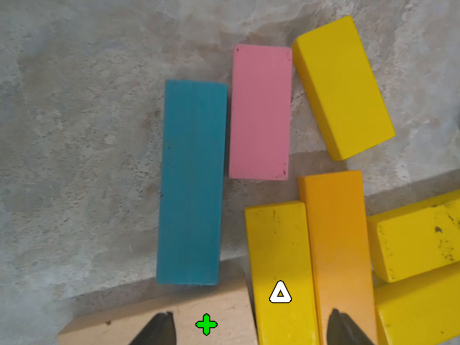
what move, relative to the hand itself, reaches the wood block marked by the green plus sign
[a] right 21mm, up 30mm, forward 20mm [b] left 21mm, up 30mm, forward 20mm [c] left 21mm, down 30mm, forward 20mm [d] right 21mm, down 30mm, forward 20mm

[c] left 21mm, down 30mm, forward 20mm

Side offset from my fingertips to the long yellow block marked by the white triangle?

Right 13mm.

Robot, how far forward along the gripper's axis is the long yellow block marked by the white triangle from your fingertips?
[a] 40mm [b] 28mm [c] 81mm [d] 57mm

[b] 28mm

